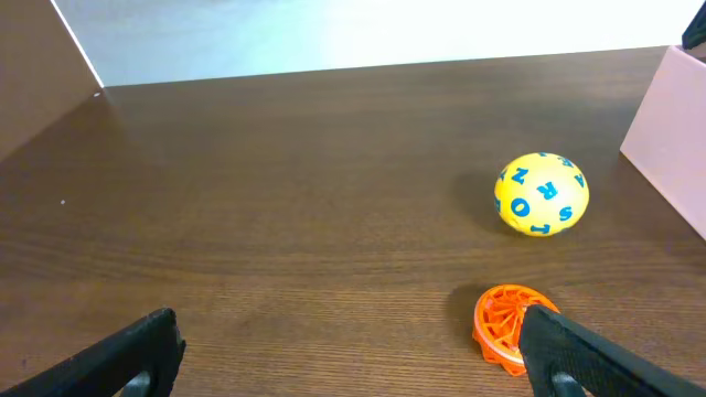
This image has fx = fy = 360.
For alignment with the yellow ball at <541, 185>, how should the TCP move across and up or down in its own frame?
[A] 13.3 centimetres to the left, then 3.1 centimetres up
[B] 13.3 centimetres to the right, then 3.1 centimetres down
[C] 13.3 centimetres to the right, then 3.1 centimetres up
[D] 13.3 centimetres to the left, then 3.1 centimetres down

B

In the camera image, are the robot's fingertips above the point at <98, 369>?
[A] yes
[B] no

A

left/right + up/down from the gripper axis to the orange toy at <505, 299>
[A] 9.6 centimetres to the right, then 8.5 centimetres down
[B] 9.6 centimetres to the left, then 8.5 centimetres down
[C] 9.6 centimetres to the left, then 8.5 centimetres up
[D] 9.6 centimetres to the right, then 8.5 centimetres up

A

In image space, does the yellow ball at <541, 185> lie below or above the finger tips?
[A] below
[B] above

B

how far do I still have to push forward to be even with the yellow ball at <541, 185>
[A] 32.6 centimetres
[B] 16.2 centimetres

B

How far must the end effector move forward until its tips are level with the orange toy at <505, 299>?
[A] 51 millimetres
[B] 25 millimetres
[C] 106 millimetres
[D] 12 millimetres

C

